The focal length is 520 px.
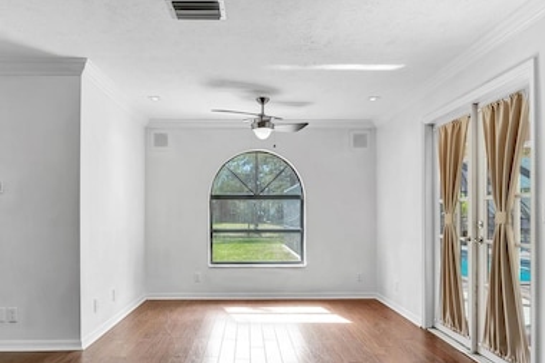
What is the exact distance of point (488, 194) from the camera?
4458 mm

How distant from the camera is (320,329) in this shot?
5.65 m

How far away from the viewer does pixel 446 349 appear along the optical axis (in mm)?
4845

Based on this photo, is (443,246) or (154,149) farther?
(154,149)

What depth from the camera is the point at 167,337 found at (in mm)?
5162

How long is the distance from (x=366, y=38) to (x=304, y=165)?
3.81 meters

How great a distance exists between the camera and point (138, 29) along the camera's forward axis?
3933mm

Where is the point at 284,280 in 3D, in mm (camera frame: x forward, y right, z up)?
(7742, 178, -1484)

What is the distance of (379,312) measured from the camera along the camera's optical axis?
6692mm

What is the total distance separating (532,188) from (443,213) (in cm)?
203

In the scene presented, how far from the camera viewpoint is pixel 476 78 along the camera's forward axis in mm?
4501

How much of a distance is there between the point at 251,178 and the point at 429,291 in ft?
10.7

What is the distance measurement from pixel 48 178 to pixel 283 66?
2.41 metres

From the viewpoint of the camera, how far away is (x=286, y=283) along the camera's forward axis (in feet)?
25.4

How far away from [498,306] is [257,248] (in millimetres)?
4275

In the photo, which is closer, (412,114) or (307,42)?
(307,42)

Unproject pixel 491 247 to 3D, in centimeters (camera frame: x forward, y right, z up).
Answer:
(436, 180, -55)

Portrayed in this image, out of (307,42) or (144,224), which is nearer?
(307,42)

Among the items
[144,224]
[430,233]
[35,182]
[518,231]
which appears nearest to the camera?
[518,231]

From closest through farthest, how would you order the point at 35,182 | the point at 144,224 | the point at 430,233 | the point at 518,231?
the point at 518,231, the point at 35,182, the point at 430,233, the point at 144,224

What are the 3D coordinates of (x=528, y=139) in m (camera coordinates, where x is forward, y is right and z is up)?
(3.81, 1.82, 0.29)

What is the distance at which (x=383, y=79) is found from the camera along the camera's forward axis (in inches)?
216

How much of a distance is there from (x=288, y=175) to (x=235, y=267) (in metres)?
1.61
